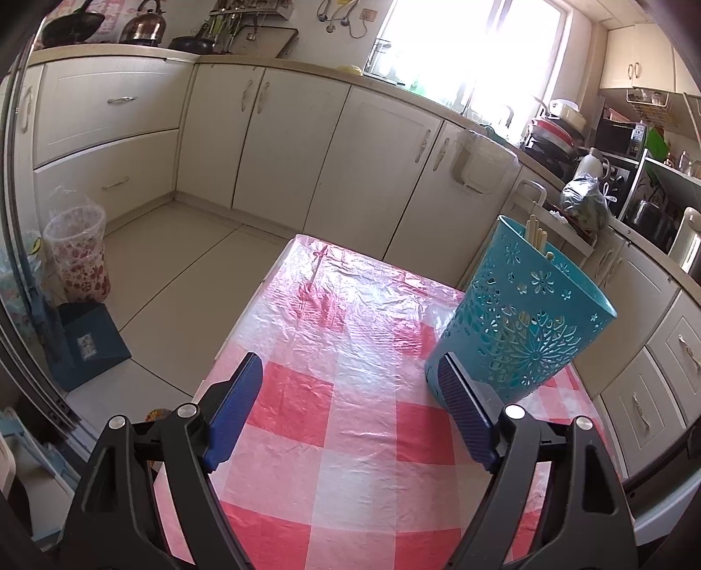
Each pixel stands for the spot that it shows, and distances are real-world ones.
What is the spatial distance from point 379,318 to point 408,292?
81 millimetres

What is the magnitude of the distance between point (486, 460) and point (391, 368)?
0.178 m

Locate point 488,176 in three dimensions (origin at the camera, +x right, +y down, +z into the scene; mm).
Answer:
(490, -379, 803)

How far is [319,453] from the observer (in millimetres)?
153

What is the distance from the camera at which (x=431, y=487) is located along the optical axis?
150 millimetres

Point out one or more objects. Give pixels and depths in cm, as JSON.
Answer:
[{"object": "checkered worktop", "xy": [351, 461], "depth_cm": 15.5}, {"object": "teal perforated utensil holder", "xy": [526, 320], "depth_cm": 15.0}]

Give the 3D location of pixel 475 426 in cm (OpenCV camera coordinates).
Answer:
(4.3, 4.8, 7.5)

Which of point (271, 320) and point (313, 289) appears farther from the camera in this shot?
point (313, 289)

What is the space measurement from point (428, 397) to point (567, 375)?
1.013 ft

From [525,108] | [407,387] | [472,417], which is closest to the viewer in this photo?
[472,417]

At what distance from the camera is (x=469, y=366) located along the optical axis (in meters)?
0.193

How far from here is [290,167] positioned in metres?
1.014

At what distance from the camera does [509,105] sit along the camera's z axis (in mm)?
1012

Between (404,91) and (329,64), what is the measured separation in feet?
2.354

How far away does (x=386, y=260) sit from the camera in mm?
1178

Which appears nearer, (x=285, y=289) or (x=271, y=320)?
(x=271, y=320)

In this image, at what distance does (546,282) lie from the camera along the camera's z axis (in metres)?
0.134

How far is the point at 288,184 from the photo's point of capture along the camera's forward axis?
105.7 centimetres
